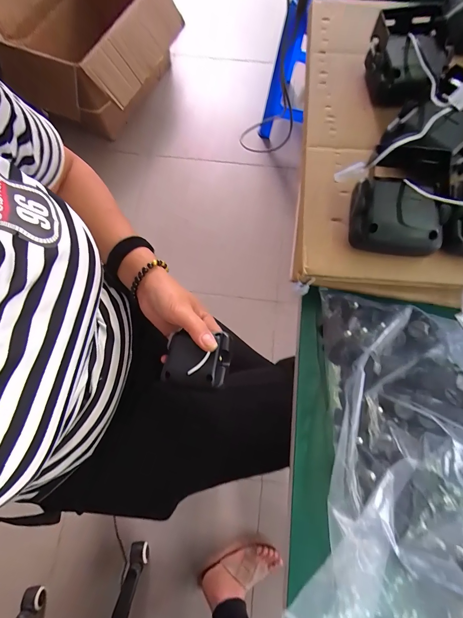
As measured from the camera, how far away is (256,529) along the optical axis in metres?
0.892

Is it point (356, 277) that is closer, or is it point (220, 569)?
point (356, 277)

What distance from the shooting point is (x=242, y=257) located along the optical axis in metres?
1.729

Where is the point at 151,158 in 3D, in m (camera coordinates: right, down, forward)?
(-0.426, -0.803, 1.574)

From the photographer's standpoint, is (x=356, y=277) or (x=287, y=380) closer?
(x=356, y=277)

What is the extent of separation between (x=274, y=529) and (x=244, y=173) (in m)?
1.373

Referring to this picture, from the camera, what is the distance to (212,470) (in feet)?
1.401

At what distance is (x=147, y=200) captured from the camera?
1.802 m

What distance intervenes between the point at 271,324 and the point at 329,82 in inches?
35.74

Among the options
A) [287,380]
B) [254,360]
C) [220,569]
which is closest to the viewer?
[287,380]

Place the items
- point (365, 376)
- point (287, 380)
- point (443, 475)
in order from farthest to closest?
point (287, 380), point (365, 376), point (443, 475)

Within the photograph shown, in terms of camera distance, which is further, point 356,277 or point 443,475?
point 356,277

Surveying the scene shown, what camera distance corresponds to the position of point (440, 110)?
24.4cm

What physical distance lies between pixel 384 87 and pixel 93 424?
486mm

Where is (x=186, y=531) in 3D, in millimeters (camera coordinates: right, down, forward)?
(-136, 678, 894)

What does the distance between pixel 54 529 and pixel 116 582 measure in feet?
0.882

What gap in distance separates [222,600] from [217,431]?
0.684m

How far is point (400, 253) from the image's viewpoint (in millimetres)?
254

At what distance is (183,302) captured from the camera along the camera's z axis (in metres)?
0.333

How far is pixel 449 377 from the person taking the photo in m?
0.262

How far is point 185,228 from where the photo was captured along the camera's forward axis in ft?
6.042

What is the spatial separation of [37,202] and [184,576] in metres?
1.064

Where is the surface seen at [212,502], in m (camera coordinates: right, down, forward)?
(-0.060, 0.609, 0.927)
